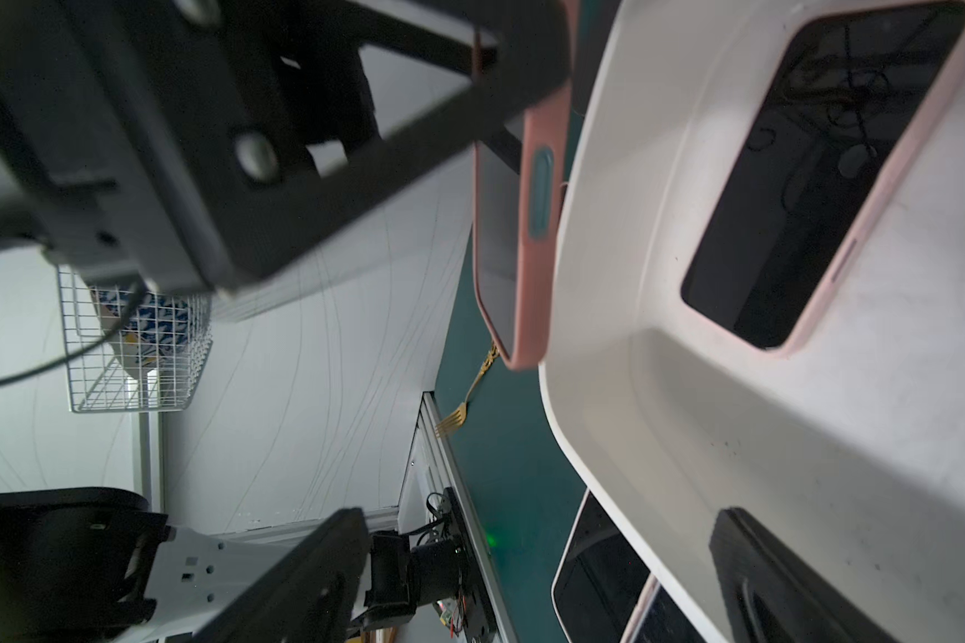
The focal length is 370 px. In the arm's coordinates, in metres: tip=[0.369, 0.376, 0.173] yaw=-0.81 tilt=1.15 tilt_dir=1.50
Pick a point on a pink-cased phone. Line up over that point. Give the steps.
Pink-cased phone: pixel (950, 77)
Spot straight below the gripper: (802, 493)
Error right in the picture ≈ 0.081 m
Error up in the picture ≈ 0.149 m
Picture right, in the arm's axes = (cos(yaw), sin(yaw)) = (cos(-0.81), sin(-0.81)) = (0.689, -0.724)
Picture up, in the arm's axes = (-sin(yaw), cos(yaw)) = (0.724, 0.689)
Move = error right · picture right + error up · picture up = 0.081 · (0.689, -0.724) + 0.149 · (0.724, 0.689) = (0.164, 0.044) m
New position = tip + move = (0.369, 0.376) + (0.164, 0.044) = (0.533, 0.420) m
Length of the move = √(0.164² + 0.044²) = 0.170 m
Lined up before moving (within 0.02 m)? 0.170 ≥ 0.02, so no
